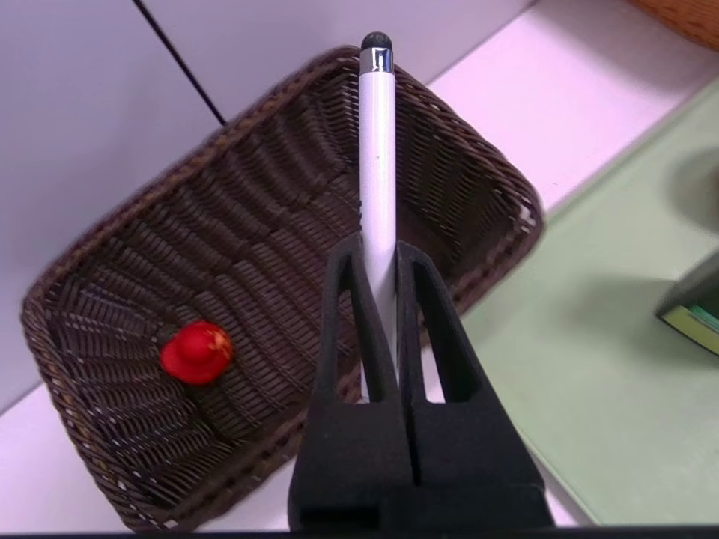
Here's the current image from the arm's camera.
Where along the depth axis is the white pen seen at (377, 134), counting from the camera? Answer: 11.7 cm
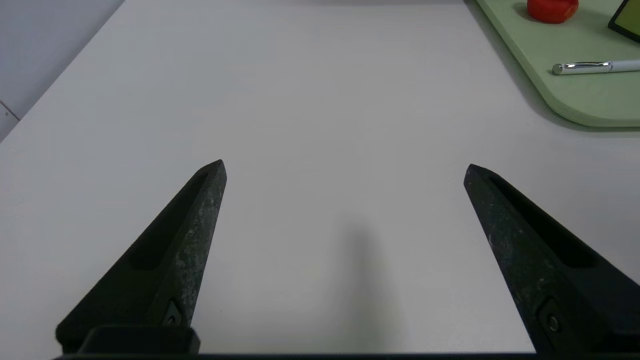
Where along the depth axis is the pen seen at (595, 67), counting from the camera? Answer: 27.7 cm
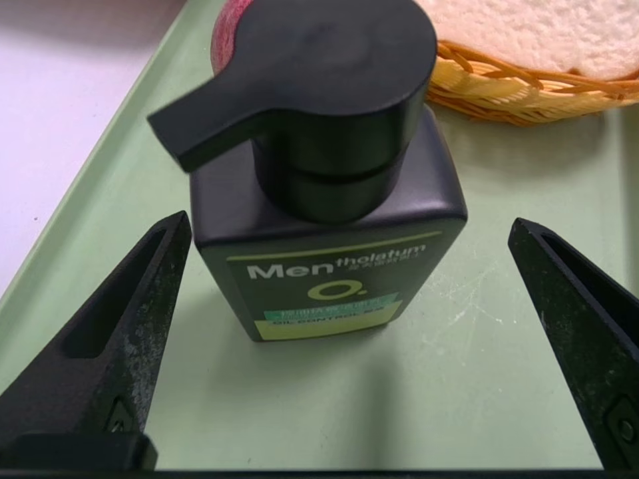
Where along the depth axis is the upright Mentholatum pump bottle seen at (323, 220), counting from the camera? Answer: 9.1 cm
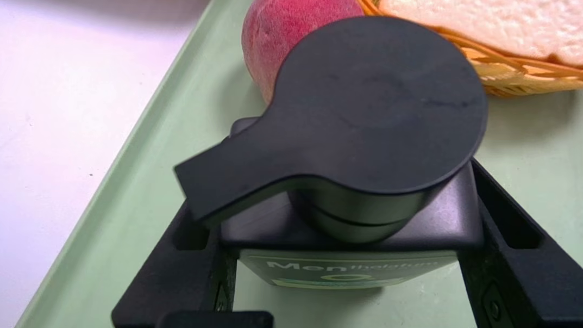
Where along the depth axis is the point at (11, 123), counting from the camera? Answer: 22.7 cm
